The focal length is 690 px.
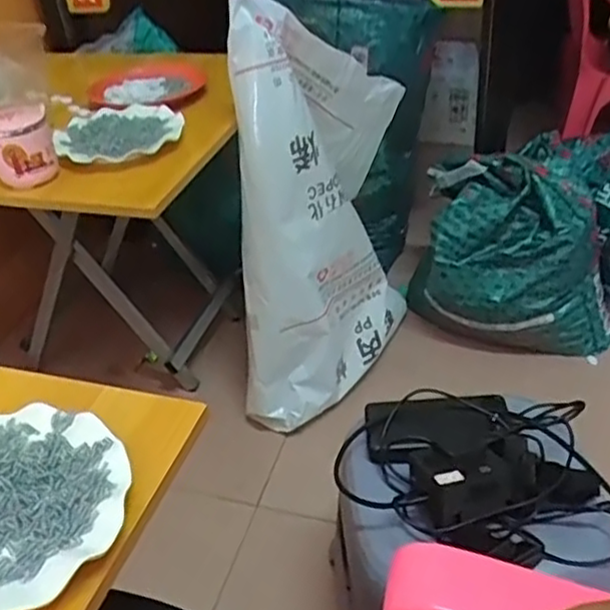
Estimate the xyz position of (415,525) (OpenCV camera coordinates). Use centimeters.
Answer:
(10.4, 20.8, 64.9)

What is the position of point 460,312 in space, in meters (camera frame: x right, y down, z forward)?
(0.274, 0.012, 1.219)

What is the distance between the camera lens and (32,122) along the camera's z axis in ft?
2.674

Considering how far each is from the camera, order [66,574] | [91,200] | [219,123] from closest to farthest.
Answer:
[66,574], [91,200], [219,123]

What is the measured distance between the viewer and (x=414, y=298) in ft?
4.364

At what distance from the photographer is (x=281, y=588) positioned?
1047 mm

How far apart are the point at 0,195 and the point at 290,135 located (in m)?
0.381

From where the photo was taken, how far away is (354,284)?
1122mm

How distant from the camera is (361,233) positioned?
3.567ft

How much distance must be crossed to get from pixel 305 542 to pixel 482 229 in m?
0.565

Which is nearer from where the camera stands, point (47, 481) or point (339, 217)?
point (47, 481)

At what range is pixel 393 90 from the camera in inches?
41.93

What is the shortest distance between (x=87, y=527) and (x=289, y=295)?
622 millimetres

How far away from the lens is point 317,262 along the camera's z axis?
3.399 feet

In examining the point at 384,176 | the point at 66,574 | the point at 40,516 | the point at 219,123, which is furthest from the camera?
the point at 384,176

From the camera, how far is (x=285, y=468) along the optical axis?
1103 millimetres

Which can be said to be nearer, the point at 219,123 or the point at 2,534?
the point at 2,534

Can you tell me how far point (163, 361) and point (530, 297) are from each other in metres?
0.637

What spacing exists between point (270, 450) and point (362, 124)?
0.539m

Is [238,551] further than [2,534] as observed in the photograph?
Yes

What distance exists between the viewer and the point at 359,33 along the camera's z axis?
3.614ft

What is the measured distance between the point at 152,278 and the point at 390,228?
1.657 feet

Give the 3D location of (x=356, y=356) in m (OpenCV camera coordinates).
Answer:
(0.087, 0.087, 1.171)
